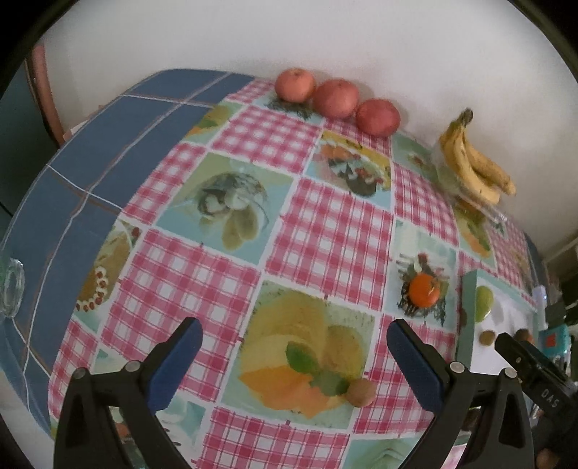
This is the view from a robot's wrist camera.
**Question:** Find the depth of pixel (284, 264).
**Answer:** 20.3 centimeters

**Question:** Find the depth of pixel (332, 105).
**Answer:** 29.5 centimeters

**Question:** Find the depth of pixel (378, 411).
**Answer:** 16.1 centimeters

